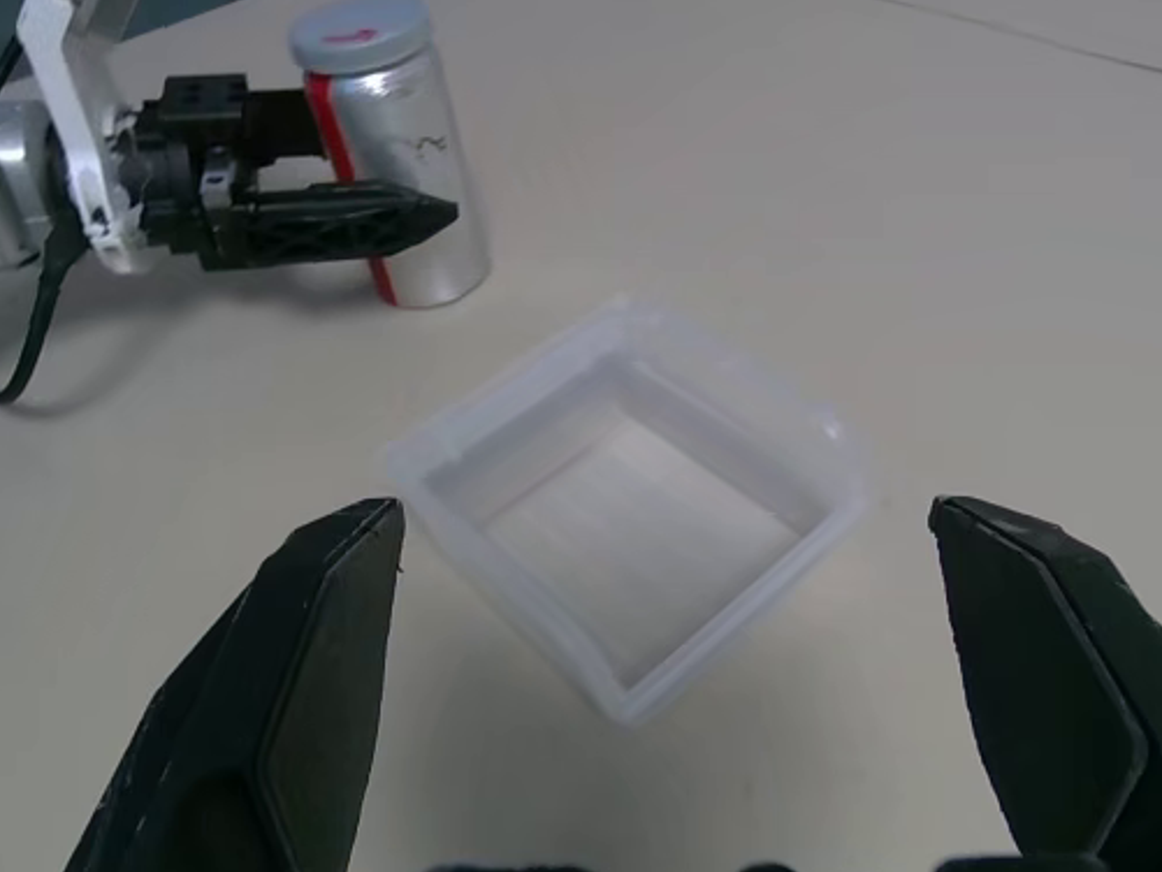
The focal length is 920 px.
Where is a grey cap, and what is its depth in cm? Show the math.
Position in the image: (369, 31)
Opposite edges: (293, 50), (428, 17)
Size in pixels = √((428 − 293)² + (50 − 17)²) = 139 px
Actual size ≈ 5.1 cm
Distance from the camera = focal length × actual size ÷ size in pixels = 920 × 5.1 ÷ 139 = 33.8 cm
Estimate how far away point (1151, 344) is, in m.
0.327
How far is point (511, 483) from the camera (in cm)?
31.6
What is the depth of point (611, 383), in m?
0.331
